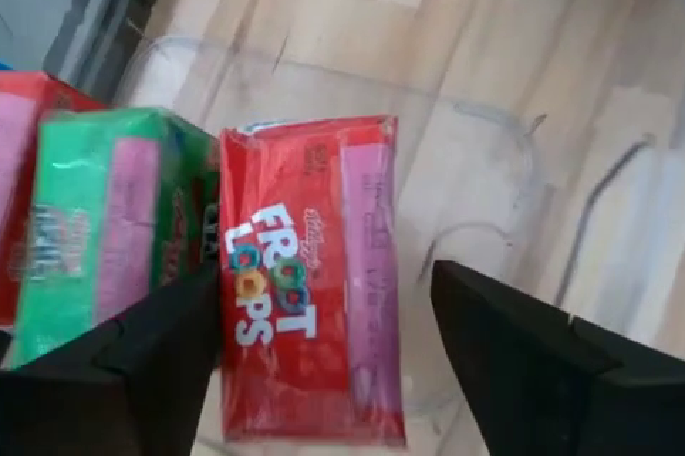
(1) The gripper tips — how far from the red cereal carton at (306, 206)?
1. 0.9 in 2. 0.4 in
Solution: 1.
